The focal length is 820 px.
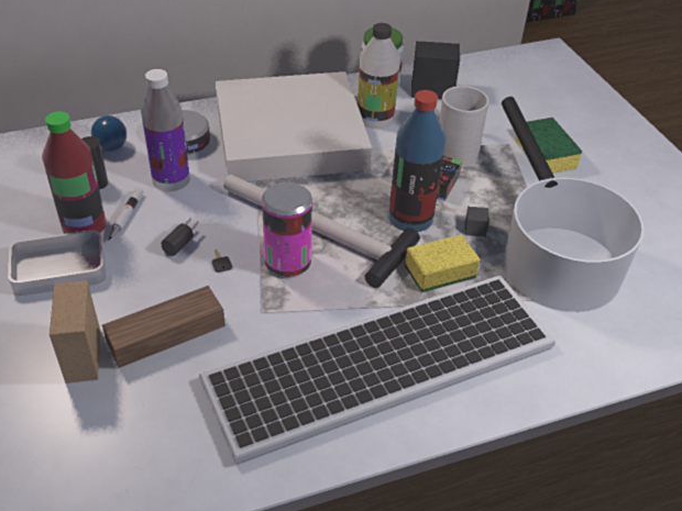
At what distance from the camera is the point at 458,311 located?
1077mm

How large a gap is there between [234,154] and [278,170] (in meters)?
0.073

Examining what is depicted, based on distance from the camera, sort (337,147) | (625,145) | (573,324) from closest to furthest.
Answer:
(573,324) → (337,147) → (625,145)

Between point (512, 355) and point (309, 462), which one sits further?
point (512, 355)

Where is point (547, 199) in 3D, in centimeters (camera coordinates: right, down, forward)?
(29.5, -8.0, 118.2)

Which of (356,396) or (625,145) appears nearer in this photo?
(356,396)

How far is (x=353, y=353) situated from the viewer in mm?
1020

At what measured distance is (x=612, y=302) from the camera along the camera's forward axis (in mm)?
1125

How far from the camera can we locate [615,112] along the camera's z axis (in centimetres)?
145.7

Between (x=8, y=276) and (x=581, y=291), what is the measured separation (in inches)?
29.86

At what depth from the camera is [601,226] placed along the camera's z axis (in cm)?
118.6

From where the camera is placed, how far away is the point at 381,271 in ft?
3.655

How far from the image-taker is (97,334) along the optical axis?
102.8cm

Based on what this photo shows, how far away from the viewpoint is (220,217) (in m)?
1.223

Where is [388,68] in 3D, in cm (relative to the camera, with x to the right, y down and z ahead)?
(7.6, -29.9, 132.0)

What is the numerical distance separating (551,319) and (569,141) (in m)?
0.364

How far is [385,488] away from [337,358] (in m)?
0.860
